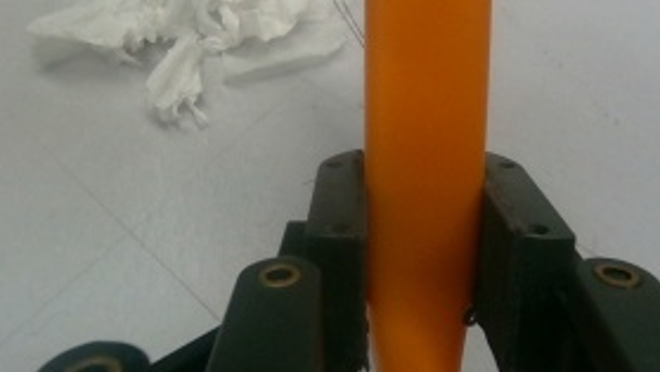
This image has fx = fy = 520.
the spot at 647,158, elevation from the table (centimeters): 0.0
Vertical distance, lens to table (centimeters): 16.0
